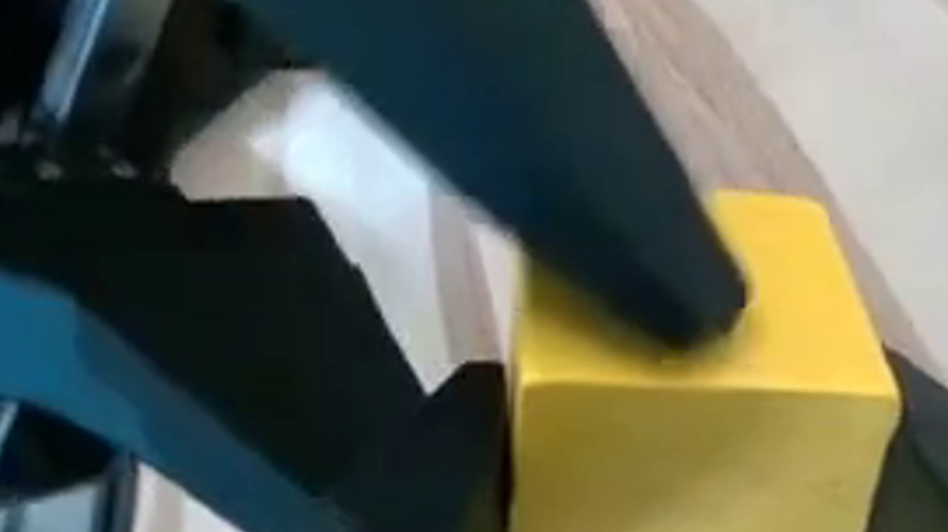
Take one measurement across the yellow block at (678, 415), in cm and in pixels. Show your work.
Real size ≈ 2.9 cm
Endpoints: (513, 409), (898, 424)
Size in the image = sqrt((898 - 513)^2 + (424 - 409)^2) = 385 px
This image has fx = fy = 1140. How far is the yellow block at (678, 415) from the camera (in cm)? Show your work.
Depth = focal length * real size / size in the image = 1140 * 2.9 / 385 = 8.6 cm
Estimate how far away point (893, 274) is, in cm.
21.9
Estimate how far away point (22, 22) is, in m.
0.134
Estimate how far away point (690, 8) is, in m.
0.312
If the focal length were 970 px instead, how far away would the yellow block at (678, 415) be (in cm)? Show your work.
Depth = focal length * real size / size in the image = 970 * 2.9 / 385 = 7.3 cm
